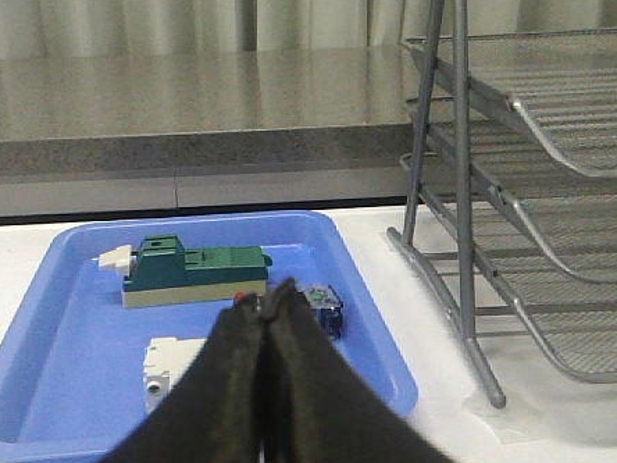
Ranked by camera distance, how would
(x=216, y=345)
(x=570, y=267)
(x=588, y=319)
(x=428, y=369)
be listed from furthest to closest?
1. (x=588, y=319)
2. (x=428, y=369)
3. (x=570, y=267)
4. (x=216, y=345)

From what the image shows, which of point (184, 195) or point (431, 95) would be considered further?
point (184, 195)

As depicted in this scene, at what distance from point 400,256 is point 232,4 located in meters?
0.747

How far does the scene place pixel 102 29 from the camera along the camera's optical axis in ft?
4.017

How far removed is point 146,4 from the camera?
121.2 centimetres

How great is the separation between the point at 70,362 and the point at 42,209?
0.301m

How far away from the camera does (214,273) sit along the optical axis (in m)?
0.558

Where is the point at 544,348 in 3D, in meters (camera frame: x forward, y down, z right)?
(0.407, 0.066, 0.134)

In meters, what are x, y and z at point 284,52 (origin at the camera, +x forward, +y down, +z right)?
(1.244, -0.332, -0.045)

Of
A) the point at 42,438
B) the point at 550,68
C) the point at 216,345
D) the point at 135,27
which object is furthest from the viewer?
the point at 135,27

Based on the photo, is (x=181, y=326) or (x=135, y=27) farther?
(x=135, y=27)

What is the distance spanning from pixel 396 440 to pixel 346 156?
0.679m

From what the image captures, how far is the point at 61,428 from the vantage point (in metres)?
0.420

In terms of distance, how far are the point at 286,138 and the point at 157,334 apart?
28.9cm

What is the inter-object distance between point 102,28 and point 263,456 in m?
1.249

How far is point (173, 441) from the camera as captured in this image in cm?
7.6

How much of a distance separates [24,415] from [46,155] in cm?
35.2

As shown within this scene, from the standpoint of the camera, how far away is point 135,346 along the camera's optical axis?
0.503 meters

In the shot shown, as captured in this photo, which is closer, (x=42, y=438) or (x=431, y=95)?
(x=42, y=438)

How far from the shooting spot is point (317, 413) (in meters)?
0.081

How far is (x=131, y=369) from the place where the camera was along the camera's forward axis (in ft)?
1.567

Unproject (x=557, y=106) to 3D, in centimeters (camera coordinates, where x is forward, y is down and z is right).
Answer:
(52.8, -9.5, 18.8)

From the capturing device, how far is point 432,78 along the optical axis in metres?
0.544
